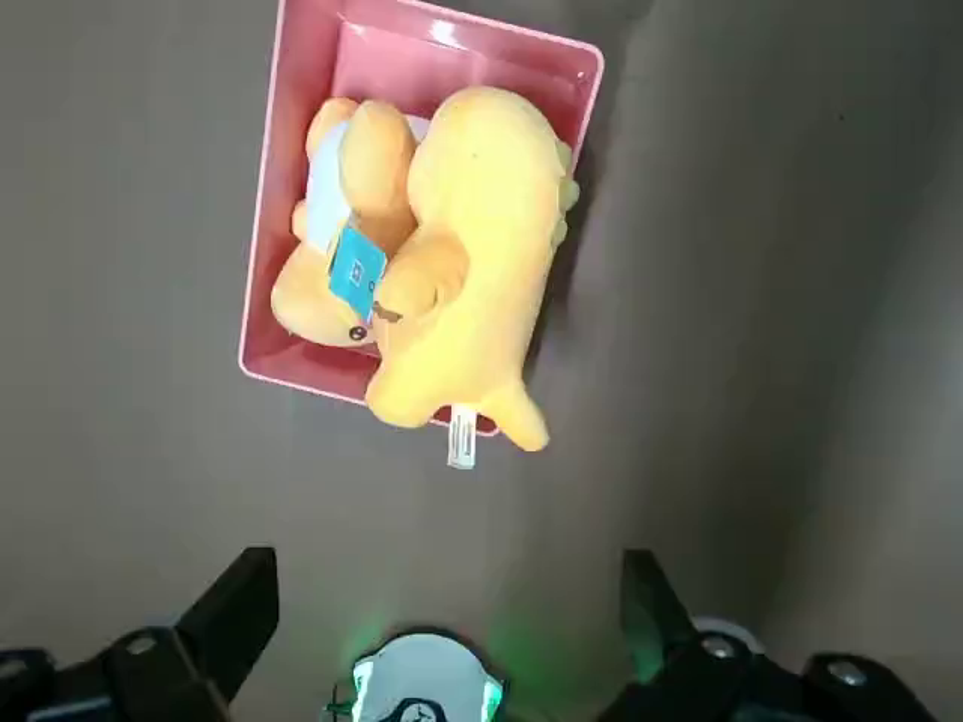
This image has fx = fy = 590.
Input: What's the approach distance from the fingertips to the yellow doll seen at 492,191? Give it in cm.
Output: The approach depth from the fingertips to the yellow doll seen at 492,191 is about 25.6 cm.
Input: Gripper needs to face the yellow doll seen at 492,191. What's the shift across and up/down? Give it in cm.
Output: To point right at the yellow doll seen at 492,191, I need to shift 1.0 cm to the right and 13.9 cm up.
